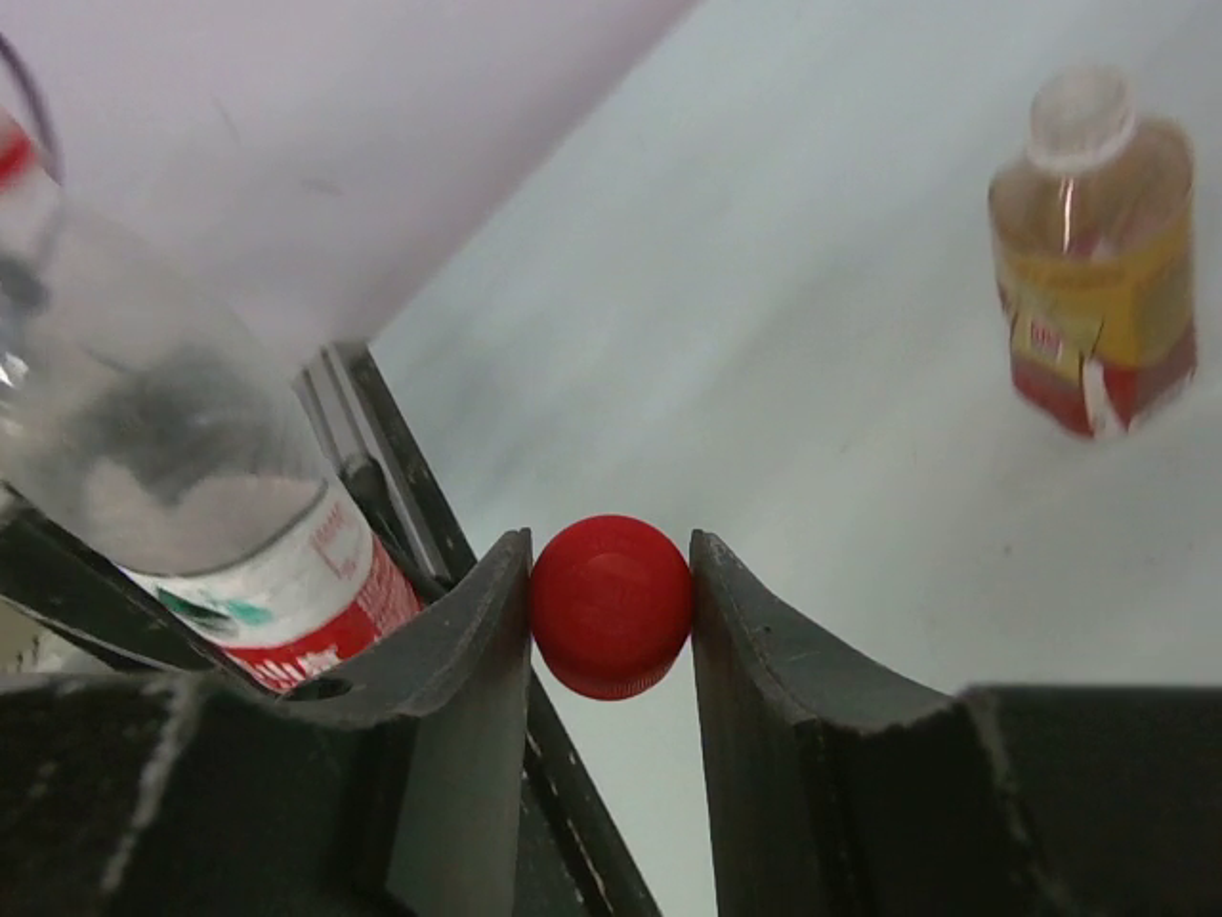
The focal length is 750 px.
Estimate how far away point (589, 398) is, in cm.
56.1
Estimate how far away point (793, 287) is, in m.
0.50
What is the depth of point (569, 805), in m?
0.42
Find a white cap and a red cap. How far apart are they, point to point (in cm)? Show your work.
White cap: pixel (1083, 119), depth ~ 23.7 cm
Red cap: pixel (608, 581), depth ~ 12.9 cm
Gap across the image ~ 20.0 cm
Depth gap = 23.7 - 12.9 = 10.8 cm
Distance = sqrt(gap across the image**2 + depth gap**2) = sqrt(20.0**2 + 10.8**2) = 22.7 cm
